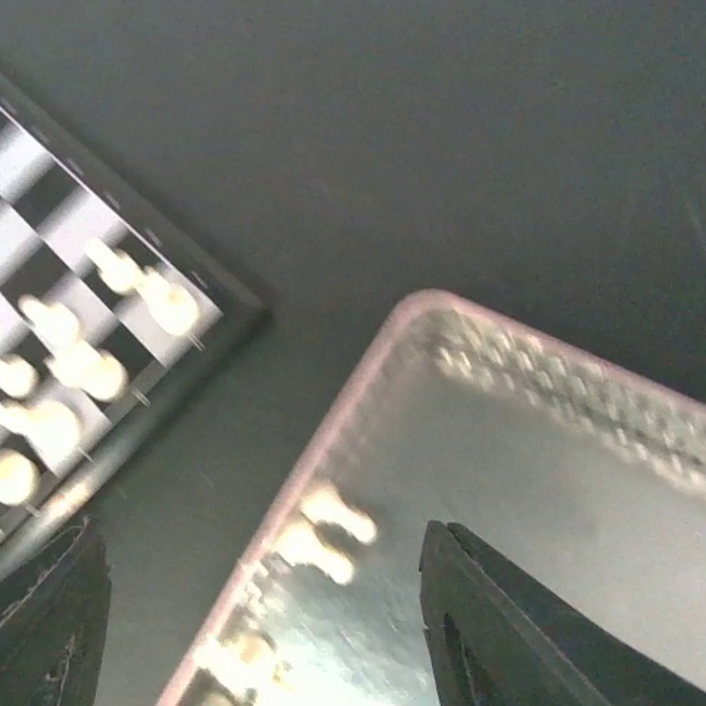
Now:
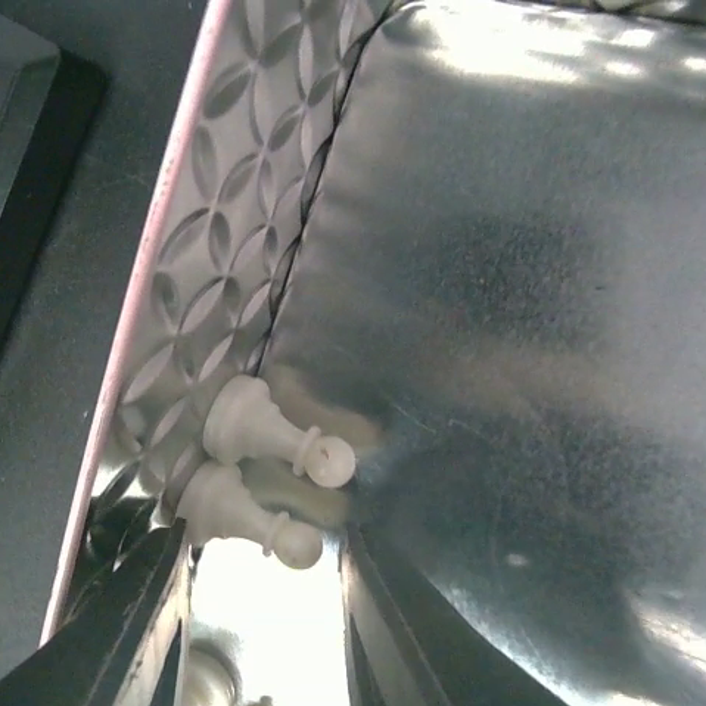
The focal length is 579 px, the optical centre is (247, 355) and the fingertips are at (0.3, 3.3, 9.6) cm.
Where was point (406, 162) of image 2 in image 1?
[414, 413]
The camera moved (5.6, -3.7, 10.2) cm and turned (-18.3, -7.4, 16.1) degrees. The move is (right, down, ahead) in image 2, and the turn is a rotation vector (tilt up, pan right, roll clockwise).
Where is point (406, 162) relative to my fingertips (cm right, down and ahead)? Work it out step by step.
Same point in image 1: (414, 413)
Lens distortion: small
Corrected for the turn = (414, 413) rotated by (18.3, 7.4, -16.1) degrees = (489, 162)
Shift in x = 489 - 406 = 83 px
Pixels from centre = 489 - 247 = 242 px
Depth = (focal length * move right - pixels from centre * move ahead) / shift = (579 * 5.6 - 242 * 10.2) / 83 = (3242.4 - 2468.4) / 83 = 774 / 83 = 9.3 cm
Right of the camera = (x - centre x) * depth / focal length = (406 - 247) * 9.3 / 579 = 2.6 cm
Down from the camera = (y - centre y) * depth / focal length = (162 - 355) * 9.3 / 579 = -3.1 cm
Offset = (right, down, depth) - fingertips = (2.6, -3.1, 9.3) - (0.3, 3.3, 9.6) = (2.3, -6.4, -0.3) cm
Between the fingers? no
